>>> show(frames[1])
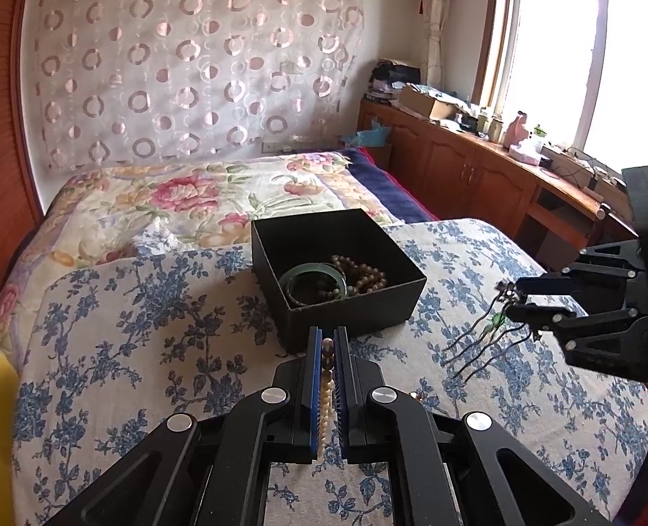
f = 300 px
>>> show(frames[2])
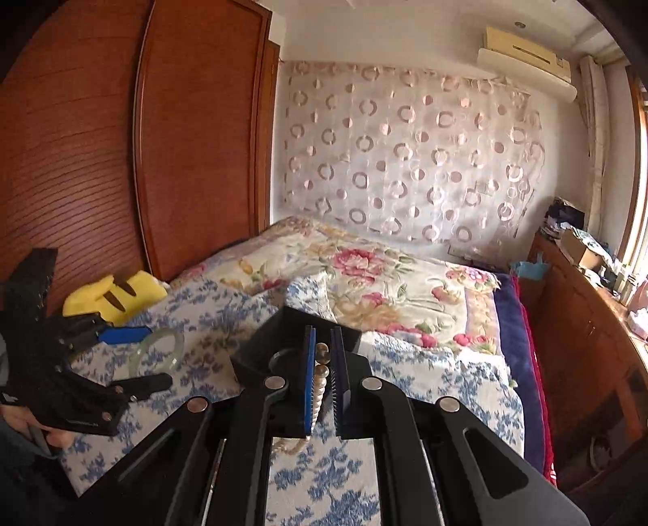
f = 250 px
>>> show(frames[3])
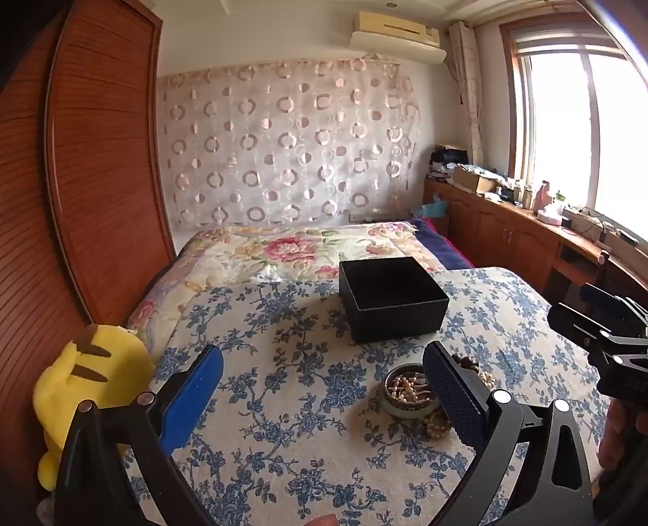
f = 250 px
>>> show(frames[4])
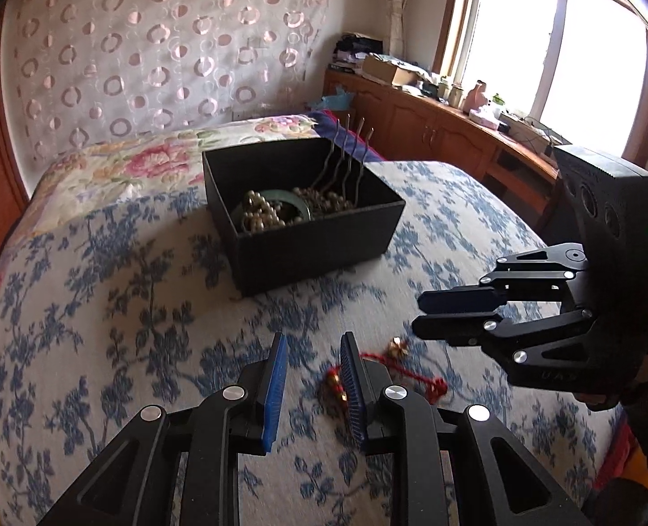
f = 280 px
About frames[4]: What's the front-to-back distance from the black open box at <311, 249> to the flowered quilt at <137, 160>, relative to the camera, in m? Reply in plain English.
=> The flowered quilt at <137, 160> sits 0.687 metres further back.
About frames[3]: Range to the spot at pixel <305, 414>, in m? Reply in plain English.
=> Depth: 0.227 metres.
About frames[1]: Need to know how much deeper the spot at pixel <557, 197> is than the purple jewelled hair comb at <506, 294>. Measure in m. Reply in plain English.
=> Just about 0.840 metres.
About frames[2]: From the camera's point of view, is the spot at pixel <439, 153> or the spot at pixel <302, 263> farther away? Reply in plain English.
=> The spot at pixel <439, 153> is further.
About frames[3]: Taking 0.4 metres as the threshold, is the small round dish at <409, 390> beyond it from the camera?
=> No
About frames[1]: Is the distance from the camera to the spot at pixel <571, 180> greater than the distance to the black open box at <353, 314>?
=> Yes
